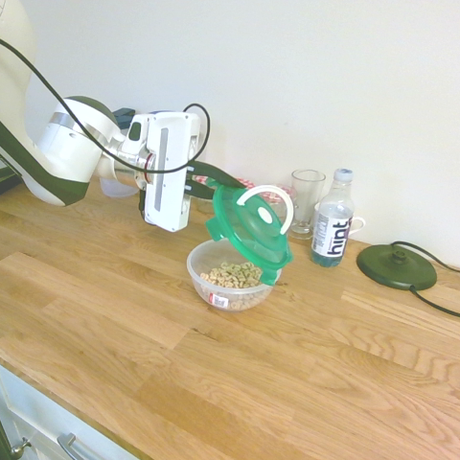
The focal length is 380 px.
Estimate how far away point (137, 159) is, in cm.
62.9
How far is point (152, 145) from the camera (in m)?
0.626
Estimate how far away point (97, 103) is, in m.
0.608
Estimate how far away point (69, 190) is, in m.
0.582
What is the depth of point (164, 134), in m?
0.617
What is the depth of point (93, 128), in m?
0.594
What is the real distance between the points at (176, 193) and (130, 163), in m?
0.092
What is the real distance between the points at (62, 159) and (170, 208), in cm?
18.8
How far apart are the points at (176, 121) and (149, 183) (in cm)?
11.9
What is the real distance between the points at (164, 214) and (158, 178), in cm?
6.2
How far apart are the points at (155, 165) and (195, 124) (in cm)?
9.7
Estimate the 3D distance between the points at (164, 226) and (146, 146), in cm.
14.1
